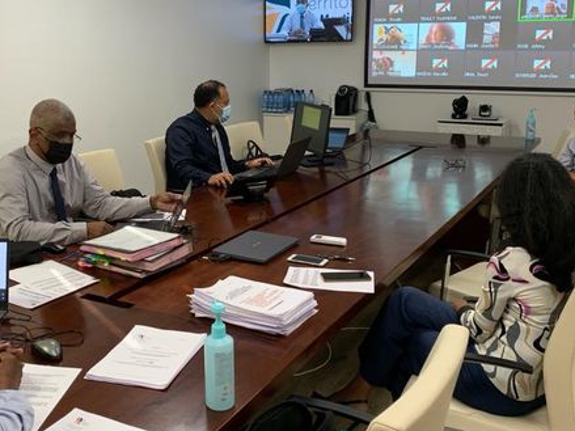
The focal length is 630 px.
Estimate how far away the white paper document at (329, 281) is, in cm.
198.9
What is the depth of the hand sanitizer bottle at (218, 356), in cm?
129.0
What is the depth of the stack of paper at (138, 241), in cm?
216.2
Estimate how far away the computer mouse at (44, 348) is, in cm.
154.4
